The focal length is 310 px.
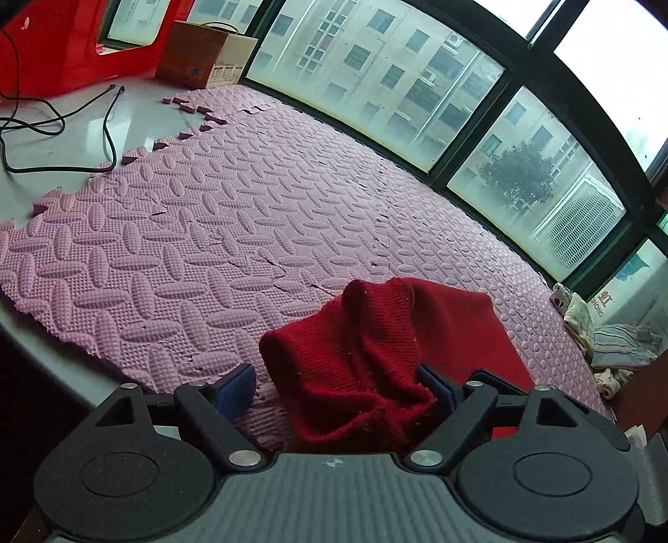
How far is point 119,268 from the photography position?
163 mm

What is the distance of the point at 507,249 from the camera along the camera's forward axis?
0.76 meters

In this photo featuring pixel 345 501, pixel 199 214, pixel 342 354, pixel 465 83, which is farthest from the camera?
pixel 465 83

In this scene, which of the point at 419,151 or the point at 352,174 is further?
the point at 419,151

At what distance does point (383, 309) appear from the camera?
0.449 feet

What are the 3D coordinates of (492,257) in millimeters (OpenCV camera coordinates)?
(337, -78, 609)

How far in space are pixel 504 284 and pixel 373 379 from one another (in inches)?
20.39

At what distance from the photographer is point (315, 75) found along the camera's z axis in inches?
25.65

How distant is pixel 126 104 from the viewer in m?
0.33

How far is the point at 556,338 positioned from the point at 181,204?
0.67m

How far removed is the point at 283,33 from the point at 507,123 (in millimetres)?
626

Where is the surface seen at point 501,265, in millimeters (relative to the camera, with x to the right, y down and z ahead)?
(362, -64, 611)

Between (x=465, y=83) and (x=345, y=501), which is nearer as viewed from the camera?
(x=345, y=501)

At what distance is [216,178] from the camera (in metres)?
0.29

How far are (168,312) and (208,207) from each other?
12.3 centimetres

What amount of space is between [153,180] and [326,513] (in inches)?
11.52

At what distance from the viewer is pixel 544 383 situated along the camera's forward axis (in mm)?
353

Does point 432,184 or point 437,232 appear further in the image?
point 432,184

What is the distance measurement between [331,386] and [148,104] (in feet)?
1.68

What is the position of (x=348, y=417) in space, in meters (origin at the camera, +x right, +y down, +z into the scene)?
(0.005, 0.047, 0.112)

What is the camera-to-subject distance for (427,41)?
545 millimetres

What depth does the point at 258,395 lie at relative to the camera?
160mm

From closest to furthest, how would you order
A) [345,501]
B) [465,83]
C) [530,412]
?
[345,501] → [530,412] → [465,83]
